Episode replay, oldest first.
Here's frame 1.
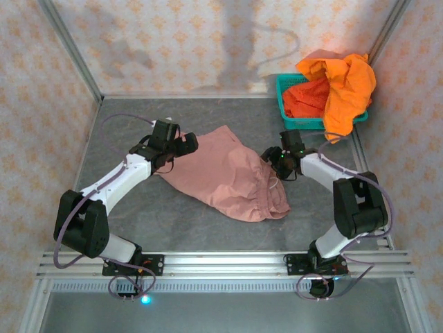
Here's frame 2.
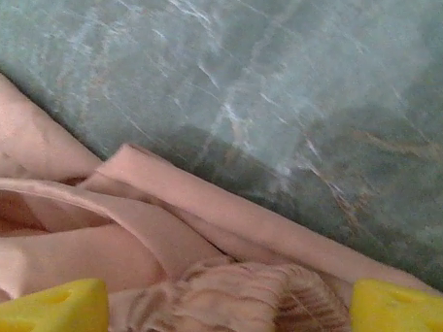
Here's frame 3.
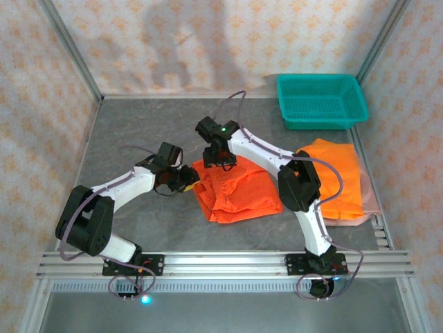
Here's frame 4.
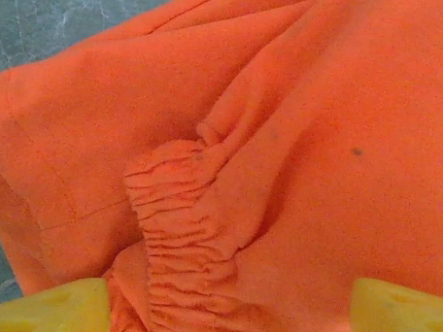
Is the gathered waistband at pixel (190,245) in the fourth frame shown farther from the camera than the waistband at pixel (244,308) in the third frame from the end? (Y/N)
Y.

